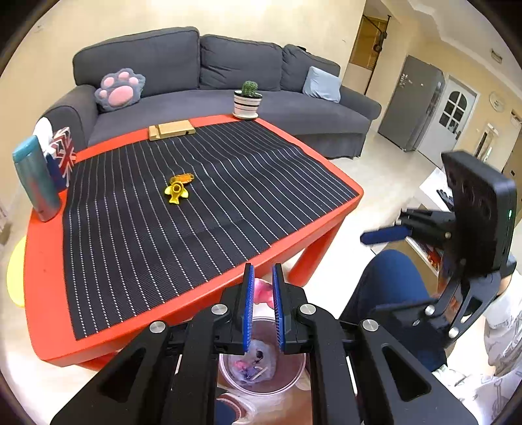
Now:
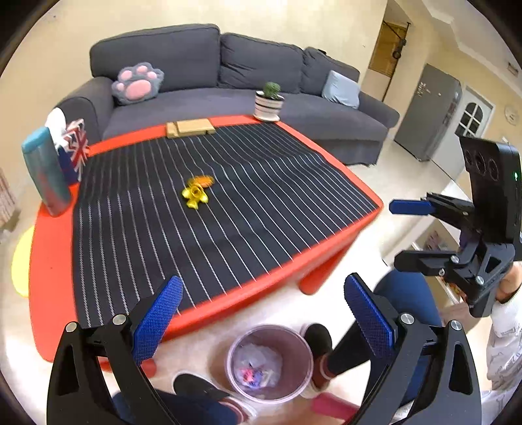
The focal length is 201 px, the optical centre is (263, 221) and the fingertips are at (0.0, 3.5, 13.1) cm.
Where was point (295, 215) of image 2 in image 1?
[274, 205]
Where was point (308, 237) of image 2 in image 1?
[286, 225]
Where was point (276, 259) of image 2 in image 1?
[255, 247]
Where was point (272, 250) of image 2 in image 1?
[251, 239]
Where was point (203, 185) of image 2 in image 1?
[183, 182]
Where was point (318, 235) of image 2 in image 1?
[296, 223]
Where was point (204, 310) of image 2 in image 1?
[188, 298]
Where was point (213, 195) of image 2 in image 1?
[193, 191]
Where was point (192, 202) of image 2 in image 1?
[174, 198]
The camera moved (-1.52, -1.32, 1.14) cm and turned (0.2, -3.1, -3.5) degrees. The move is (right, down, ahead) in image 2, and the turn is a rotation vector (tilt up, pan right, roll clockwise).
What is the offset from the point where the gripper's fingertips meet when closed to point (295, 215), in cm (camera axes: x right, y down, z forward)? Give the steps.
Match in image 1: (274, 205)
Lens distortion: small
With the camera's turn undone = (274, 205) rotated by (-0.2, 3.1, 3.5) degrees = (286, 207)
Parallax in x = 286 − 295 = -9 px, too small to triangulate
Depth ≈ 33.6 cm
Right of the camera = (x − centre x) × depth / focal length = (295 − 263) × 33.6 / 201 = 5.3 cm
Down from the camera = (y − centre y) × depth / focal length = (215 − 221) × 33.6 / 201 = -1.0 cm
From the fingertips = (right, down, depth) − fingertips = (5.3, -1.0, 33.6) − (0.0, 3.5, 13.1) = (5.3, -4.5, 20.5) cm
Between the fingers? no
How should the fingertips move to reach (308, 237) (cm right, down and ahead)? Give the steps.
Match in image 1: (286, 225)
Lens distortion: small
With the camera's turn undone = (286, 225) rotated by (-0.2, 3.1, 3.5) degrees = (297, 227)
Parallax in x = 297 − 308 = -11 px
Pixels from centre = 297 − 263 = 34 px
Depth = (focal length × move right − pixels from centre × move ahead) / parallax = (201 × (-1.52) − 34 × 1.14) / (-11) = (-305.52 − 38.76) / (-11) = -344.28 / (-11) = 31.3 cm
Right of the camera ≈ 7.2 cm
Down from the camera ≈ 2.5 cm
From the fingertips = (right, down, depth) − fingertips = (7.2, 2.5, 31.3) − (0.0, 3.5, 13.1) = (7.2, -1.0, 18.2) cm
Between the fingers? no
